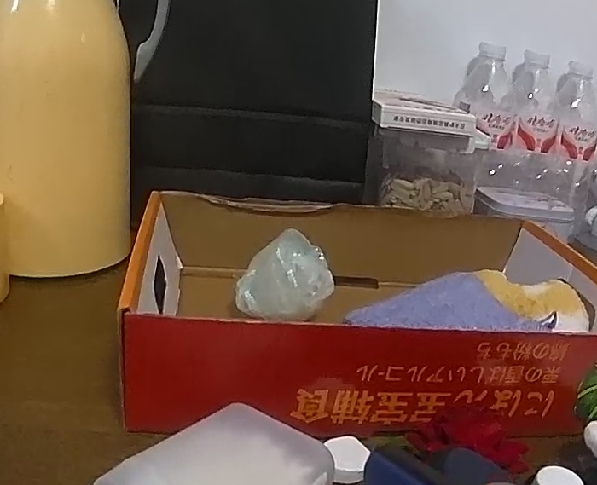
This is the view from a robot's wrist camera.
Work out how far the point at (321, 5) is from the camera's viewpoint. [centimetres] 59.8 cm
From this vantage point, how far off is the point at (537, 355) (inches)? 13.0 in
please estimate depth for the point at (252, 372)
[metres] 0.310 m
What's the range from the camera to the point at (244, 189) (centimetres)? 64.6 cm
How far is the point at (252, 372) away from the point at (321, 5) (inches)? 16.4 in
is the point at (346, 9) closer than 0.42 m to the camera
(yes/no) no
